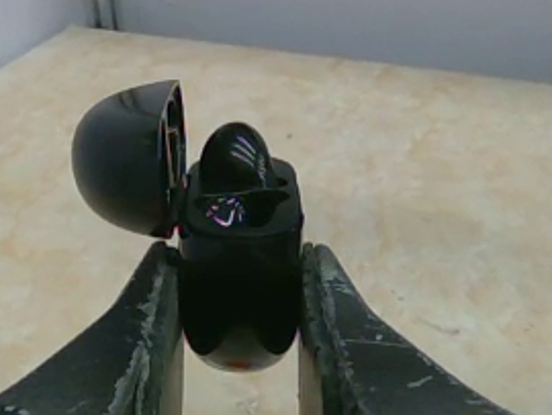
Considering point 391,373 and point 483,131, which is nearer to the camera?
point 391,373

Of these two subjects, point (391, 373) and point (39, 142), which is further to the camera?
point (39, 142)

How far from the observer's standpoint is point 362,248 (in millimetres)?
537

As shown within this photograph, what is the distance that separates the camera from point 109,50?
2.772 feet

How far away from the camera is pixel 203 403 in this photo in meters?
0.43

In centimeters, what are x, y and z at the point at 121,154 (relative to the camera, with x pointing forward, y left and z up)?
(12.3, 2.4, 0.8)

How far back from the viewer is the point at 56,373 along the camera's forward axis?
0.09 meters

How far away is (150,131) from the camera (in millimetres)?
122

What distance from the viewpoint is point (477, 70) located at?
0.81 metres

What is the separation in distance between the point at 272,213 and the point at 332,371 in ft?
0.12

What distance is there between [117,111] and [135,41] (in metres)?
0.77

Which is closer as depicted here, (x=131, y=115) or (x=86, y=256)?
(x=131, y=115)

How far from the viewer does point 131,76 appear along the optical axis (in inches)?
30.87

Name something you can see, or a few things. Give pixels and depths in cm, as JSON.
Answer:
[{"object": "open charging case", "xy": [236, 229], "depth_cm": 12.3}]

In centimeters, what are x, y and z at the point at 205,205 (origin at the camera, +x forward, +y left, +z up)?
(12.5, 1.1, 0.0)

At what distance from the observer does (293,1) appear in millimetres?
852

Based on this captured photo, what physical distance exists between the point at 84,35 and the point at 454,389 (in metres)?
0.86

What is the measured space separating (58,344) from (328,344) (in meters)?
0.39
